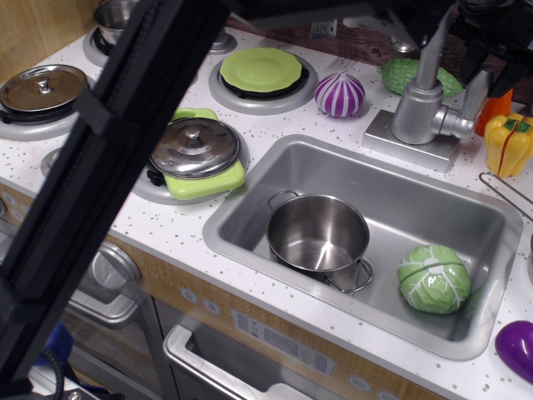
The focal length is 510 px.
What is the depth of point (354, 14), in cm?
14.3
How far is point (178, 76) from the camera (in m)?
0.166
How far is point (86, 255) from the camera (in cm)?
18.3
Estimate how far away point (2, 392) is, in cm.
19.1
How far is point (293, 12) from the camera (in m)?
0.153
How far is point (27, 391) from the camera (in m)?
0.199
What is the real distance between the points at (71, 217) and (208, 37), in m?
0.075
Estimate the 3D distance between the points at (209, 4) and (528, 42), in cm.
35.0
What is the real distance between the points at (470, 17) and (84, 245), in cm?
38.3
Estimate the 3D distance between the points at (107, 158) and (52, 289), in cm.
5.4
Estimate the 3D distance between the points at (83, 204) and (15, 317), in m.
0.048
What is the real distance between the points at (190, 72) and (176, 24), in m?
0.018
